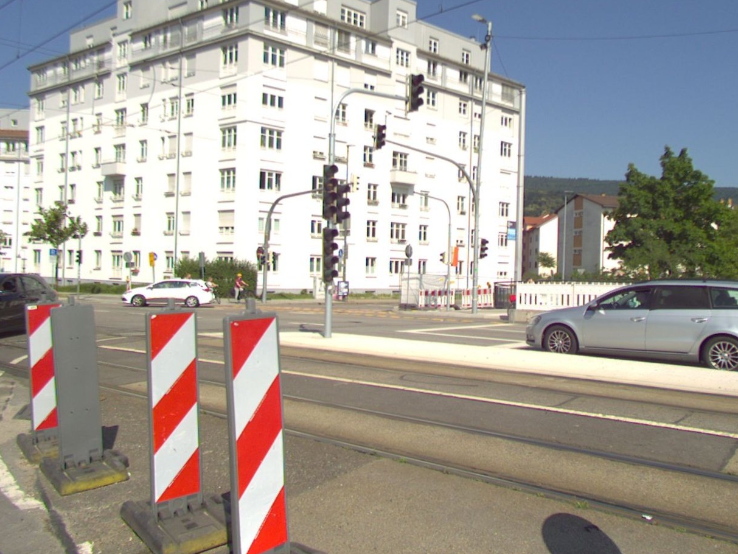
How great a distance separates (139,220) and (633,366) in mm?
45259

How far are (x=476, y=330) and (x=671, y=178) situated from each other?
27847mm

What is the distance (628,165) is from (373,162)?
61.5 feet

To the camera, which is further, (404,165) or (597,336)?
(404,165)

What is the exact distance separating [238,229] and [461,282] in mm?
21486

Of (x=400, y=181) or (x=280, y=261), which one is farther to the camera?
(x=400, y=181)

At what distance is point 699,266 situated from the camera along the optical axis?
39560 millimetres

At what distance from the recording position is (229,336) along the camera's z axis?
14.2 m

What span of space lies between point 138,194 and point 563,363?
44887 mm

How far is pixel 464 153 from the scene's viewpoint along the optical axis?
176 ft

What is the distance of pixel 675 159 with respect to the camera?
3990cm

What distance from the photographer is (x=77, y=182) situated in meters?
53.5

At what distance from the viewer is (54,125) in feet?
184

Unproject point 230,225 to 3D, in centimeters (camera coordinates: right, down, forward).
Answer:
(-945, -346, 4199)

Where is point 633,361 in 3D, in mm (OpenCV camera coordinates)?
(4243, 1319, 9593)

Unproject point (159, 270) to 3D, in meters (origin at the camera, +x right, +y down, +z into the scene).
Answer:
(-15.68, -0.47, 46.32)

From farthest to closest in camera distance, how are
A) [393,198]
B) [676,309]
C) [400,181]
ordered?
1. [393,198]
2. [400,181]
3. [676,309]

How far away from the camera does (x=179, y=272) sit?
139ft

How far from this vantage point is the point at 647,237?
3637 centimetres

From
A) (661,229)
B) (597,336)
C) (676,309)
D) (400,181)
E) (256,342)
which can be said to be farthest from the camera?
(400,181)

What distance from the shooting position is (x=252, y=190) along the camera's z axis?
136ft

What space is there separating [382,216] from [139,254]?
62.8 ft

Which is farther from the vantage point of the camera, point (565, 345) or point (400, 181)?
point (400, 181)
